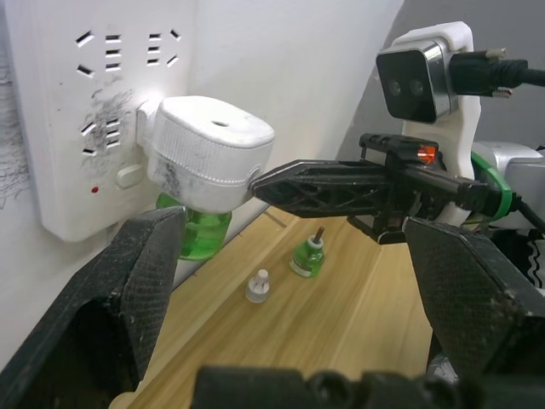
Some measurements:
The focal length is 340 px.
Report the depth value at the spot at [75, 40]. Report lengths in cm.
About 13.2 cm
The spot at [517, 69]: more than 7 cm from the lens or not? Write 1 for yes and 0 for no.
1
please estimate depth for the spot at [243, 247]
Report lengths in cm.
About 47.1 cm
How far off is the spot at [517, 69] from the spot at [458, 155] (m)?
About 0.052 m
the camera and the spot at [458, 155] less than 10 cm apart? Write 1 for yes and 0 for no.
0
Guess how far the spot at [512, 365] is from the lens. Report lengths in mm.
About 63 mm
